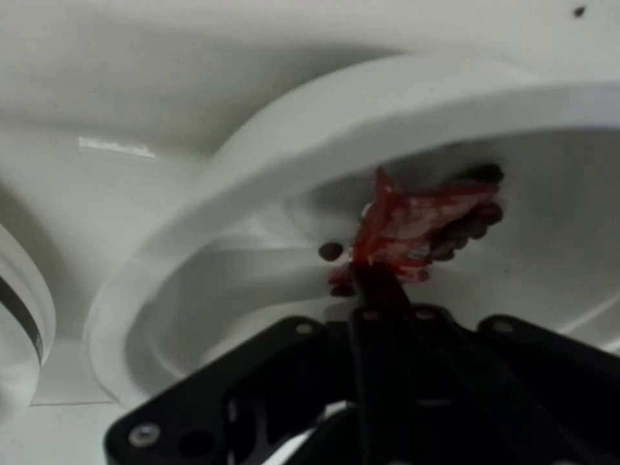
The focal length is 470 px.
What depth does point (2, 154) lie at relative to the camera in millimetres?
117

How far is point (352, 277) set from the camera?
15.8 centimetres

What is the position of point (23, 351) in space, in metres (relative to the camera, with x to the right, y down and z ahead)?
(-0.088, 0.037, 0.141)

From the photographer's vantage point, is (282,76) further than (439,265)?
No

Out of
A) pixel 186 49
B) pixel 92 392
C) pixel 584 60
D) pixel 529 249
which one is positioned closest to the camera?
pixel 186 49

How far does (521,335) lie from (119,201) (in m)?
0.12

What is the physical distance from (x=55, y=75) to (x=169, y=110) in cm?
2.6

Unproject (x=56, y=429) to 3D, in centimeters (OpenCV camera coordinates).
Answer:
(-14.0, 10.9, 25.4)

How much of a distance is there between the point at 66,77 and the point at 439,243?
119 mm

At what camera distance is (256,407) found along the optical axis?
4.01 inches

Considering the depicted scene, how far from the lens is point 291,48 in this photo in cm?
10.8

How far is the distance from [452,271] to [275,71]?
0.11 m

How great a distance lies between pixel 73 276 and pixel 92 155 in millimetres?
61

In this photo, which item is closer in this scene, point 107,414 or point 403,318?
point 403,318

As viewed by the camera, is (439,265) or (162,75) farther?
(439,265)

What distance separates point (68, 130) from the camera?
0.379ft

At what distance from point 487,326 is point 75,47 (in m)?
0.12

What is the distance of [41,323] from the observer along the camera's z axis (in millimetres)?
151

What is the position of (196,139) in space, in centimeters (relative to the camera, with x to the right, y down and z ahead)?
(-3.0, -2.5, 12.4)

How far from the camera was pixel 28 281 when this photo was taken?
138 mm

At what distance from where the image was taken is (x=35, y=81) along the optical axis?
104 mm

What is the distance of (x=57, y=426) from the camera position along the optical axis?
0.26m

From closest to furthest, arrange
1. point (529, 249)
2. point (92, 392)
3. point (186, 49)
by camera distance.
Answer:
point (186, 49) → point (529, 249) → point (92, 392)
